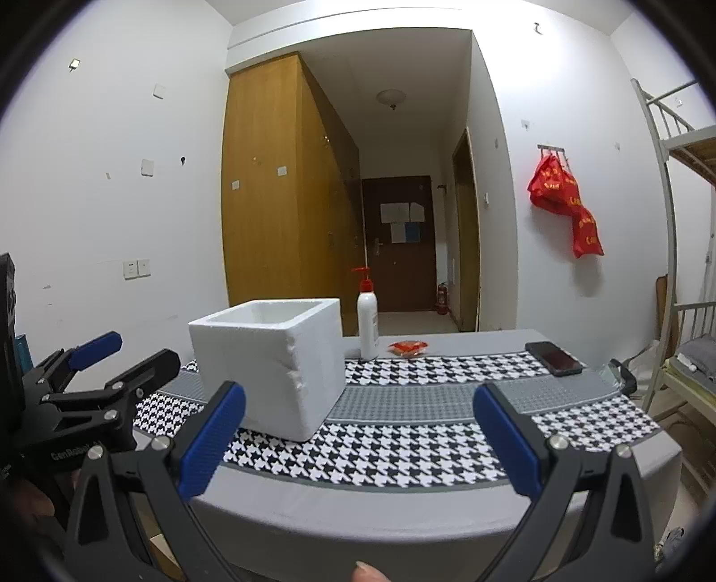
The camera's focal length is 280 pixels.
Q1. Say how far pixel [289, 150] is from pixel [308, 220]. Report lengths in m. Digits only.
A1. 0.50

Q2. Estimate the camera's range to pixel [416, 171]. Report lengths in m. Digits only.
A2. 3.69

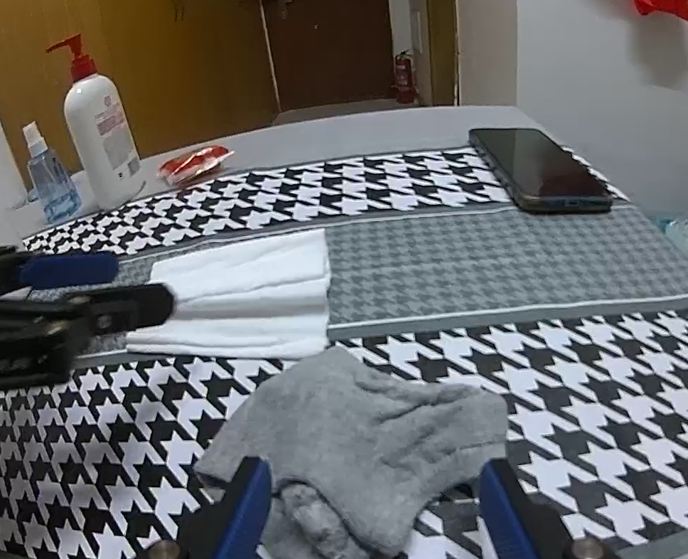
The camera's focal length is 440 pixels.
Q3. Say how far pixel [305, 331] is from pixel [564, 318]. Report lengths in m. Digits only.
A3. 0.13

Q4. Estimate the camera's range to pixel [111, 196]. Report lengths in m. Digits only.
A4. 0.41

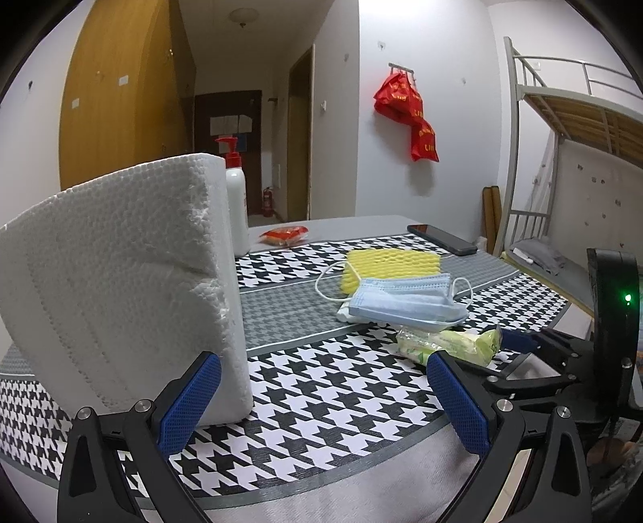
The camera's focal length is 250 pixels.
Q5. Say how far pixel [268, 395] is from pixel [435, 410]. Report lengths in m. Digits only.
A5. 0.13

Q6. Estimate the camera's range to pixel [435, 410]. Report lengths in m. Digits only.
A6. 0.15

